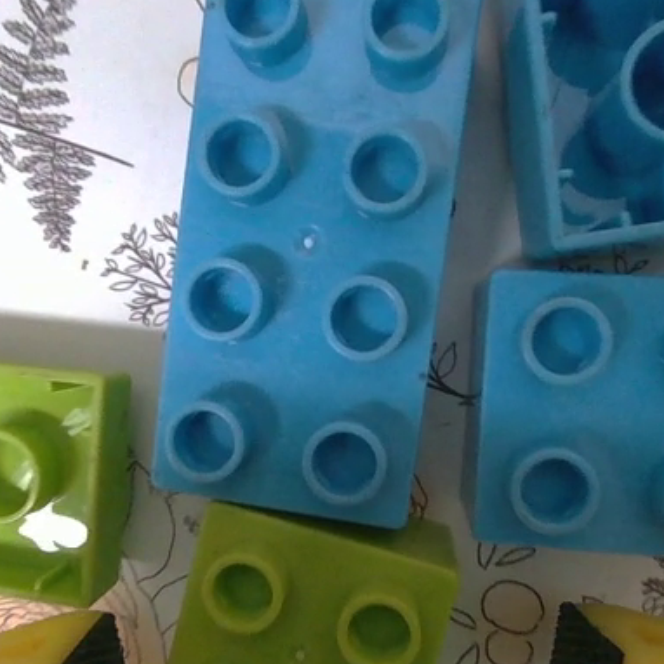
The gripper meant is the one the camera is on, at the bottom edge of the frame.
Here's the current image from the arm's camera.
Query: how much do we translate the arm in the plane normal to the approach direction to target the blue two-by-four brick at (317, 244)
[mm] Roughly is fine. Just the number. Use signs: + is left and down.
Result: [3, -53]
Query: The blue two-by-four brick at (317, 244) is how far from the camera? [mm] Roughly is fine. Just the number.
Result: 78
Query: Could you work out how far sideways the hand needs to shift to line up with the lime two-by-two brick at (310, 661)? [mm] Roughly is fine. Just the number. Count left as positive.
Result: 4
